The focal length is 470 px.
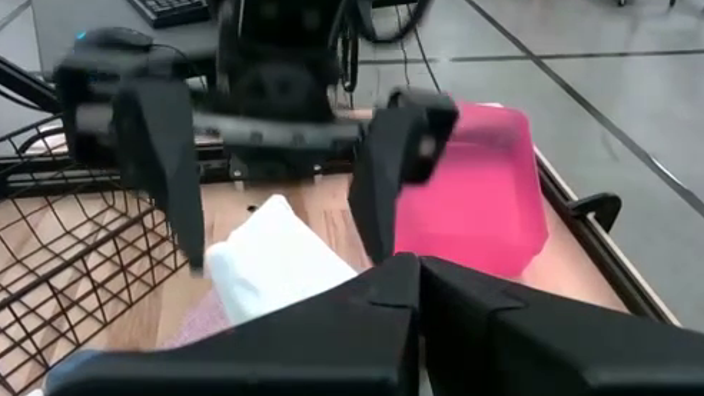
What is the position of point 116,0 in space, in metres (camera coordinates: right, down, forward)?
(-0.508, -0.428, 1.020)

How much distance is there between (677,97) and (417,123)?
341.9cm

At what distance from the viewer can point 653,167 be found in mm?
2276

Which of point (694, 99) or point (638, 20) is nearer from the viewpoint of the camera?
point (694, 99)

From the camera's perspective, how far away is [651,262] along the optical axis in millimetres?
1775

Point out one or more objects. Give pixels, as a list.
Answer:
- cloth (272,265)

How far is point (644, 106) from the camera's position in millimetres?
2789

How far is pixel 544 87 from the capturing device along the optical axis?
2.946 m

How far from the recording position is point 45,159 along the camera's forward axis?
64.4 centimetres

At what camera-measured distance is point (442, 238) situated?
1.625ft

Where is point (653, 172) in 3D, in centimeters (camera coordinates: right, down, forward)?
(150.8, -12.9, 225.4)

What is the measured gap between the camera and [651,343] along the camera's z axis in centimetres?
4.5

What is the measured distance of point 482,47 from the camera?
3.374m

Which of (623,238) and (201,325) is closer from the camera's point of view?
(201,325)

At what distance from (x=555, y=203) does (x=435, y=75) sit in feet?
8.325

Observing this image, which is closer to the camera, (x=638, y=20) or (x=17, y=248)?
(x=17, y=248)

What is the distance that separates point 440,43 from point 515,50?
561mm

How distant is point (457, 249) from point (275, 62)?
1.122 feet
